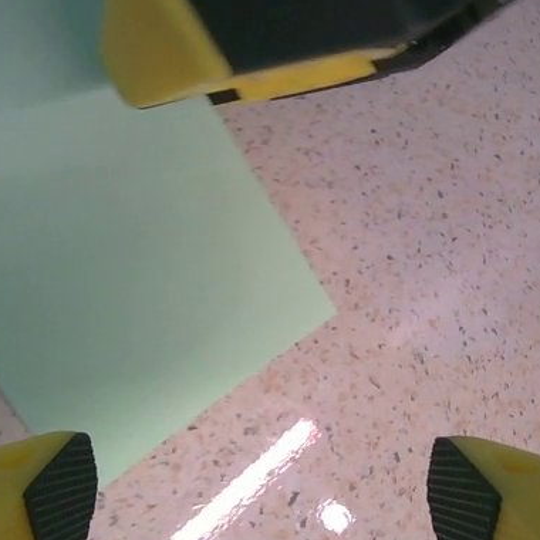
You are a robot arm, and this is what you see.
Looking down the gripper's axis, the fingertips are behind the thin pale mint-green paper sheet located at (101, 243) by 93mm.
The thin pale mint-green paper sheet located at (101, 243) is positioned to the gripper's left.
